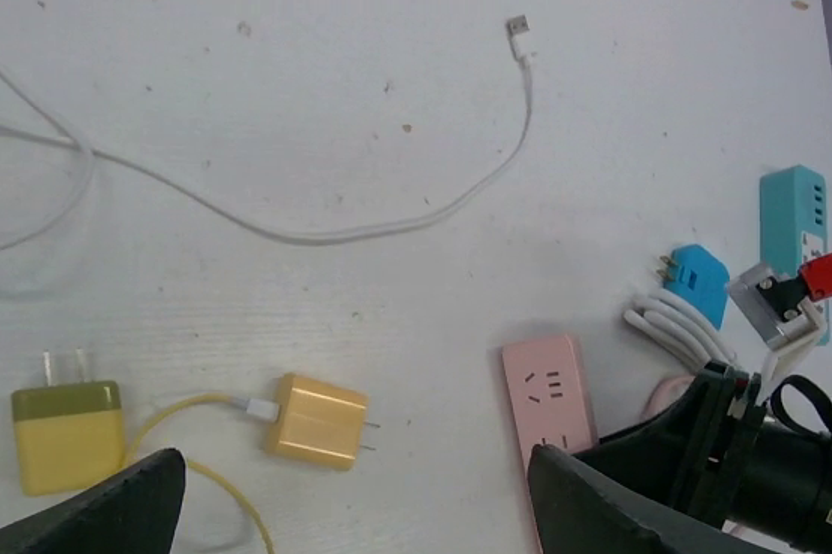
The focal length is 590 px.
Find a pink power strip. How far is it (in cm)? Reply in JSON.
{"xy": [542, 368], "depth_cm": 38.4}
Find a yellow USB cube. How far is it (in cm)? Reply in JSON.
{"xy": [68, 425], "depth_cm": 24.3}
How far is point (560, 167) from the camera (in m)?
0.419
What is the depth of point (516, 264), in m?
0.393
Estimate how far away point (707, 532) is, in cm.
9.1
